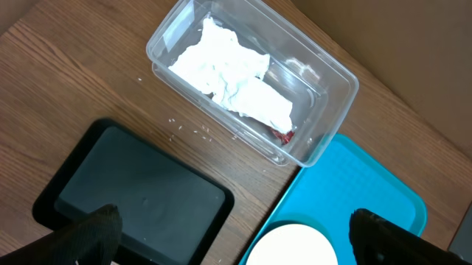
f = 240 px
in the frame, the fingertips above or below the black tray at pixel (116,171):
below
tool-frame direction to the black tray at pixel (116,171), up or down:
down
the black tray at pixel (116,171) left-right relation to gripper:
left
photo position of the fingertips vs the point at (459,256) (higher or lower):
higher
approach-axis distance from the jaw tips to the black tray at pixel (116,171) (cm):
27.0
